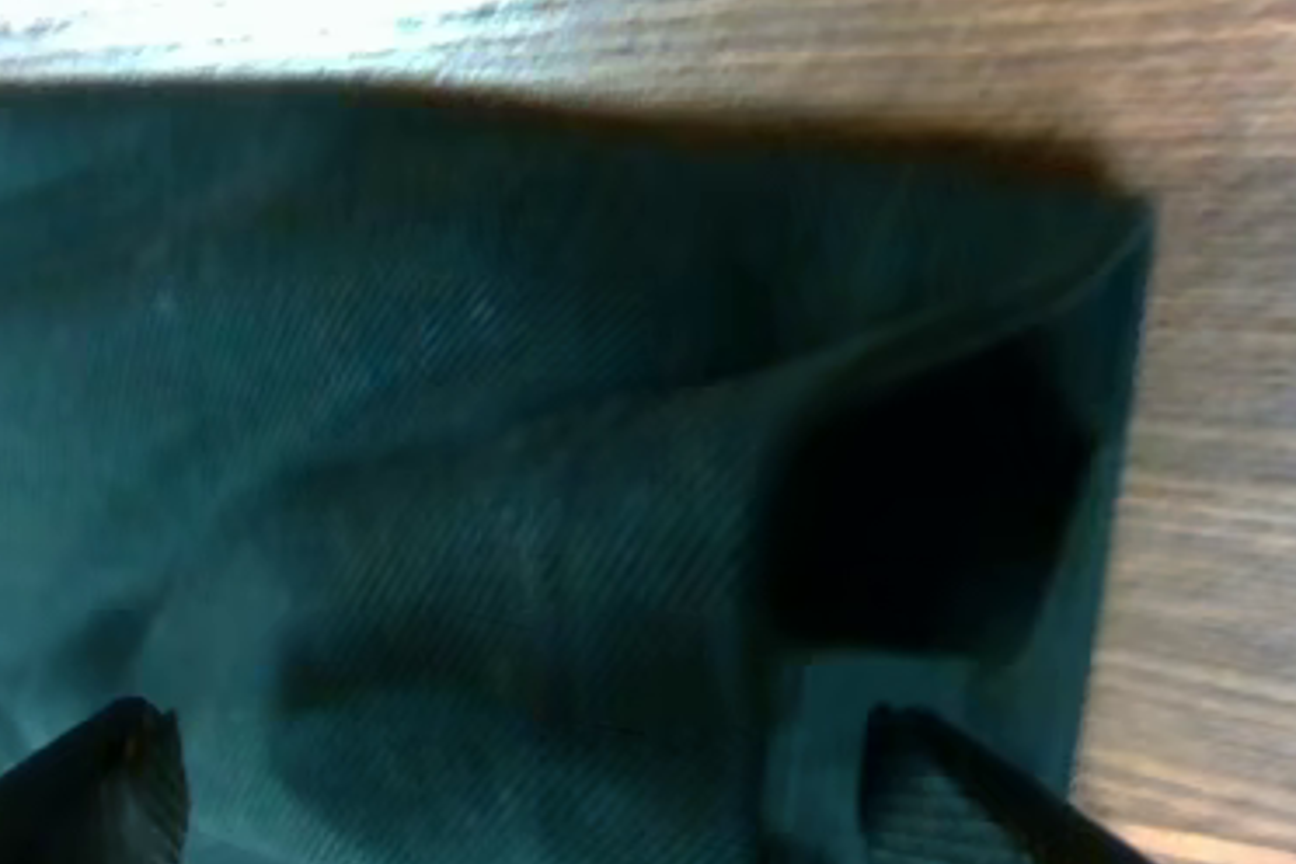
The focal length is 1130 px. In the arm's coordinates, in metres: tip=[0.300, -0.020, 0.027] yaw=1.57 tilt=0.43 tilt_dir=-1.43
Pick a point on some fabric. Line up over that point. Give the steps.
Fabric: pixel (506, 447)
Where the gripper would land: (561, 687)
Gap right in the image ≈ -0.012 m
Gap up in the image ≈ 0.013 m
Image right, in the arm's axes = (cos(yaw), sin(yaw)) = (cos(1.57), sin(1.57)) = (0.001, 1.000)
Image up, in the arm's axes = (-sin(yaw), cos(yaw)) = (-1.000, 0.001)
Move = gap right × image right + gap up × image up = -0.012 × (0.001, 1.000) + 0.013 × (-1.000, 0.001) = (-0.013, -0.012) m
New position = tip + move = (0.300, -0.020) + (-0.013, -0.012) = (0.287, -0.032) m
Distance to move = √((-0.013)² + (-0.012)²) = 0.018 m
Lined up already (within 0.02 m)? 0.018 < 0.02, so yes
